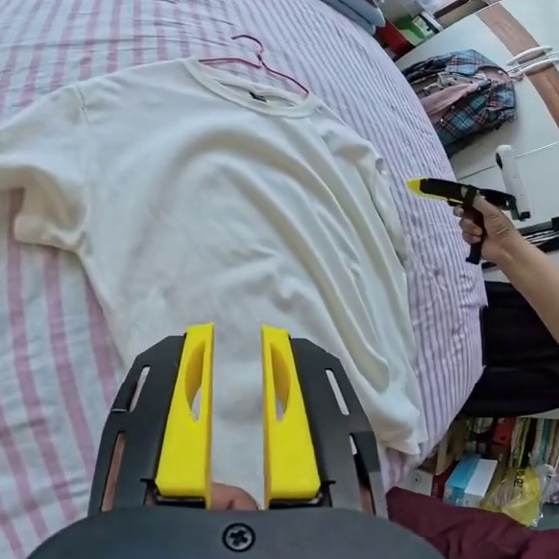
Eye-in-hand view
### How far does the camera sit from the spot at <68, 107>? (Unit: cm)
18.1

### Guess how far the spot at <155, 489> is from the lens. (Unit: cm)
4.9

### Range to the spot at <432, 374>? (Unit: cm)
43.3

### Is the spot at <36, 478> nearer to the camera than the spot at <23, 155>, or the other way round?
spot at <36, 478>

